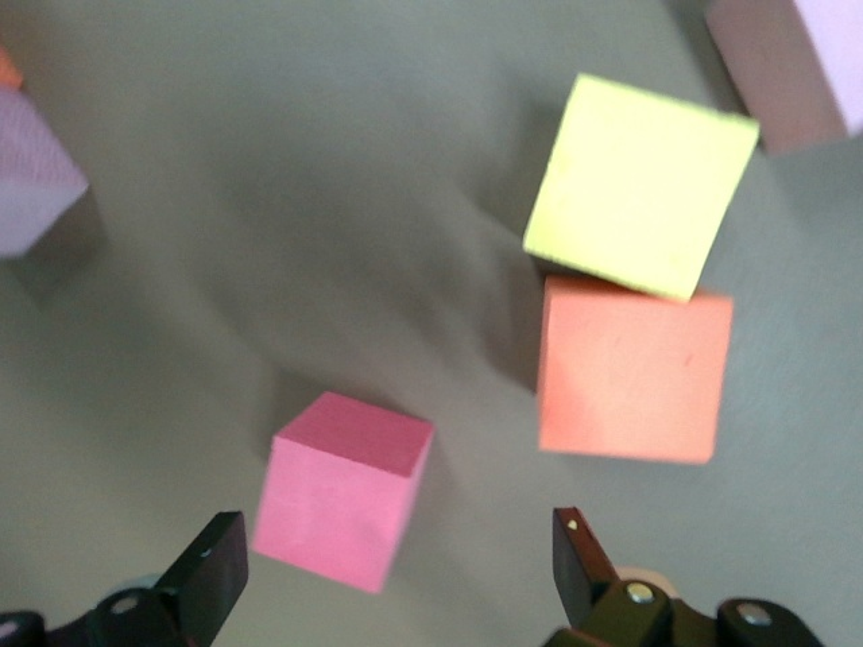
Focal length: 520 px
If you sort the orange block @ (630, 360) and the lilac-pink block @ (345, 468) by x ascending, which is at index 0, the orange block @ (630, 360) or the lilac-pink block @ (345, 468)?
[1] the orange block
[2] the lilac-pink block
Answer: 2
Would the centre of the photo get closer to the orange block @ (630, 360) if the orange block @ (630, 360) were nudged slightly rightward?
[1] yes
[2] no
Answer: 2
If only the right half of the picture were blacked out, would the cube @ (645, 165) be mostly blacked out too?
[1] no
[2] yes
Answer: 2
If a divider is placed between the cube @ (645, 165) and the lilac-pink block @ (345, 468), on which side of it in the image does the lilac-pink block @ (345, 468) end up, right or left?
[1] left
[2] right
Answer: 1
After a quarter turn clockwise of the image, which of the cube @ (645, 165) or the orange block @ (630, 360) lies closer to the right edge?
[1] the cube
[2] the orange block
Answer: 1
